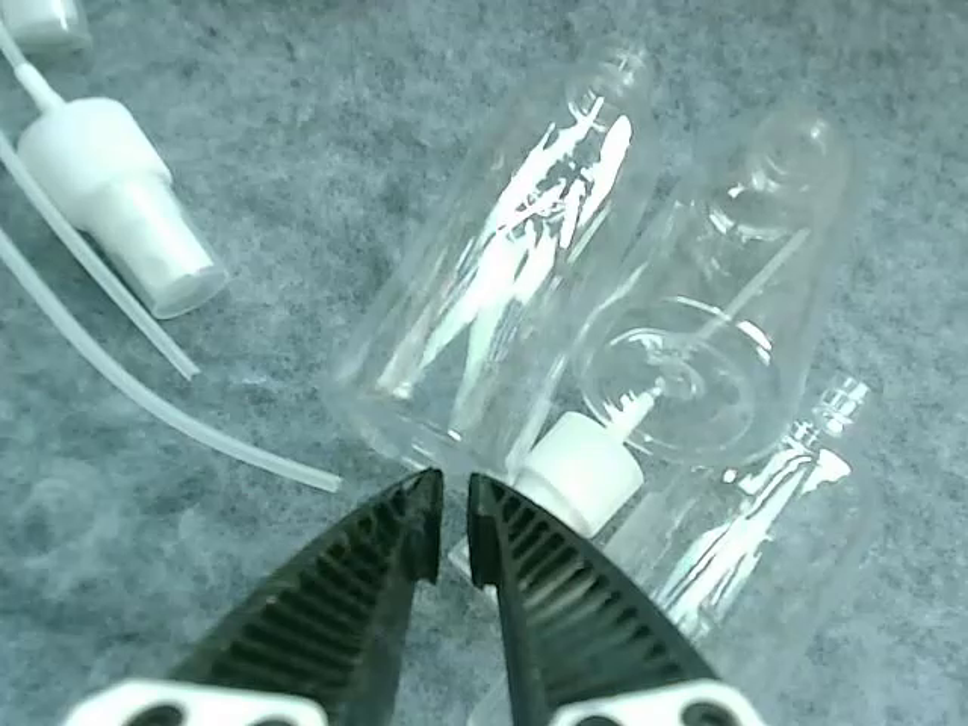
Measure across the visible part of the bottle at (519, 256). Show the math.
True span ≈ 4.5 cm
Edges: (439, 215), (603, 299)
Span in pixels = √((603 − 439)² + (299 − 215)²) = 184 px
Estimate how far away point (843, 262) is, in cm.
19.2
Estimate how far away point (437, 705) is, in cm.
13.3
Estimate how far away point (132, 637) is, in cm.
12.2
